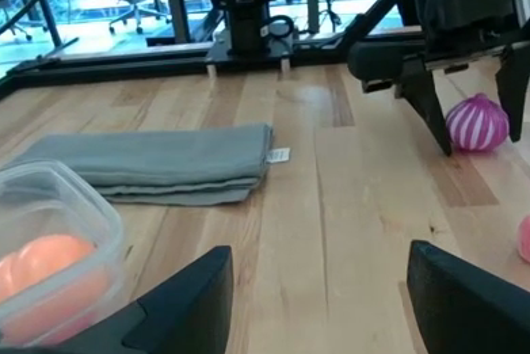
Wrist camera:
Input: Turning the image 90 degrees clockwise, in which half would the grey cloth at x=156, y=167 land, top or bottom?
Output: Top
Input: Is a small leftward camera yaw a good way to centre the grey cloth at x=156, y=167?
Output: Yes
